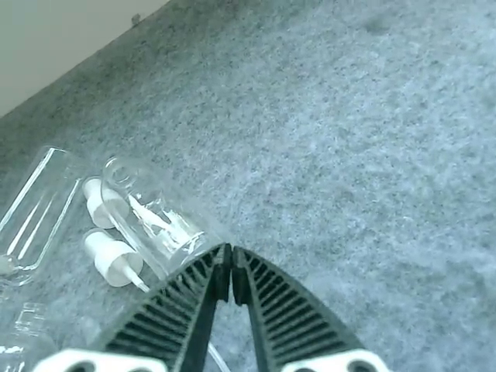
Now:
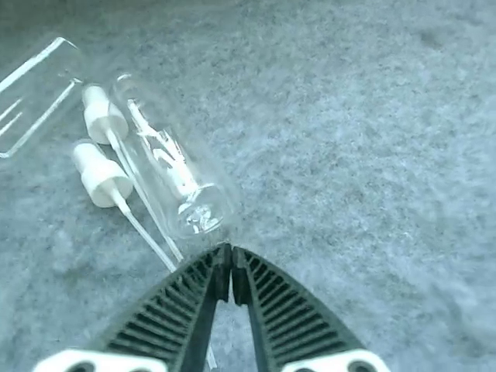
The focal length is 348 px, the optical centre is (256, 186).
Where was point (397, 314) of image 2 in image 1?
[420, 302]
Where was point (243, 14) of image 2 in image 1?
[204, 69]
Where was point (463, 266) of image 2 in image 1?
[474, 232]
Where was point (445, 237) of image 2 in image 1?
[446, 208]
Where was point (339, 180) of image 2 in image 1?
[325, 188]
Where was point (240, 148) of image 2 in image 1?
[229, 189]
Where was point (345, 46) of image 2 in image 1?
[299, 63]
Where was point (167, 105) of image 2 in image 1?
[158, 173]
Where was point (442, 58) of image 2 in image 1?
[391, 40]
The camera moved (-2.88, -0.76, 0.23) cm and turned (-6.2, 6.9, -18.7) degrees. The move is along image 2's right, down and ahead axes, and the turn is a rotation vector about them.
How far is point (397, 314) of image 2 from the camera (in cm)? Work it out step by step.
Same point in image 1: (420, 302)
Lens distortion: small
Without the rotation = (420, 302) rotated by (6.2, -6.9, 18.7) degrees = (331, 294)
Parallax in x = 331 - 397 = -66 px
Pixels from centre = 331 - 256 = 75 px
Depth = (focal length · move right - pixels from centre · move ahead) / parallax = (348 · (-2.88) - 75 · 0.23) / (-66) = (-1002.24 - 17.25) / (-66) = -1019.49 / (-66) = 15.4 cm
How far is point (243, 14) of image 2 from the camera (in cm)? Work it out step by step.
Same point in image 1: (204, 69)
Lens distortion: small
Without the rotation = (204, 69) rotated by (6.2, -6.9, 18.7) degrees = (207, 5)
Parallax in x = 207 - 243 = -36 px
Pixels from centre = 207 - 256 = -49 px
Depth = (focal length · move right - pixels from centre · move ahead) / parallax = (348 · (-2.88) - (-49) · 0.23) / (-36) = (-1002.24 - (-11.27)) / (-36) = -990.97 / (-36) = 27.5 cm
